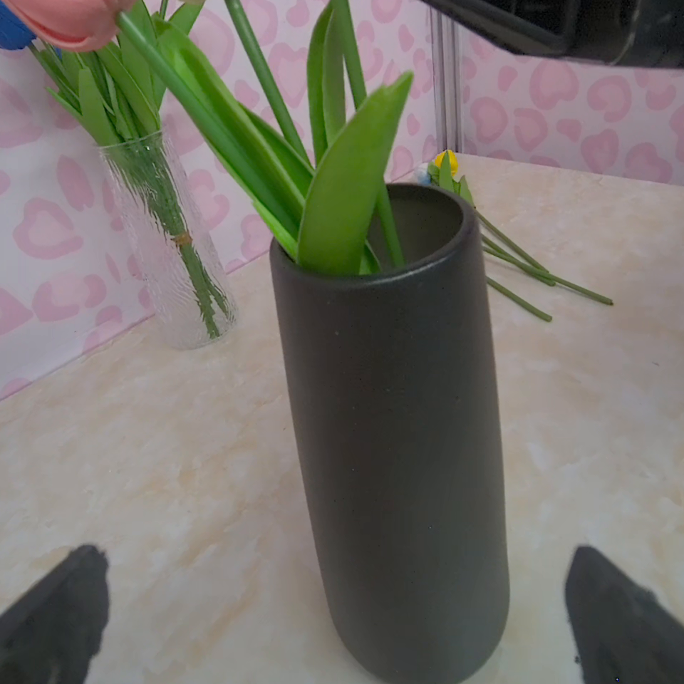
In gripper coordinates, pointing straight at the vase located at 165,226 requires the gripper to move down.
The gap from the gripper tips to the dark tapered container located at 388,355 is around 6.1 cm.
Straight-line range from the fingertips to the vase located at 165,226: 40.8 cm.
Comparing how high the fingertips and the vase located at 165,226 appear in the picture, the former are lower.
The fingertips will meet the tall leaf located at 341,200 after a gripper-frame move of 0.4 cm right, 5.3 cm up and 6.3 cm forward.
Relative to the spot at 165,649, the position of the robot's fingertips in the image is higher.
